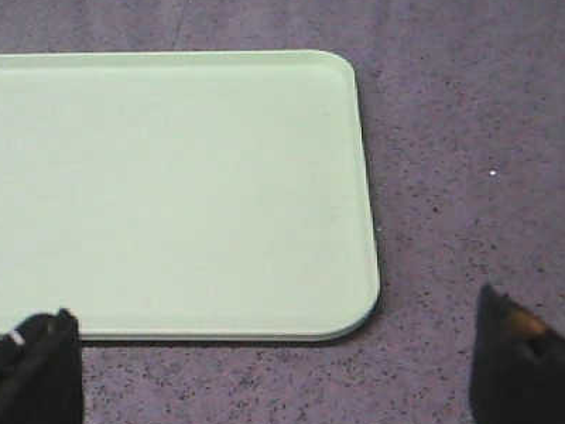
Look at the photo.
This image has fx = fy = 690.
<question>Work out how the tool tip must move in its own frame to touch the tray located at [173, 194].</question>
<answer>It's 58 mm left, 95 mm down and 298 mm forward.</answer>
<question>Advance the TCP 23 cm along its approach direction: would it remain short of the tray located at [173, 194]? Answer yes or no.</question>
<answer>Yes.</answer>
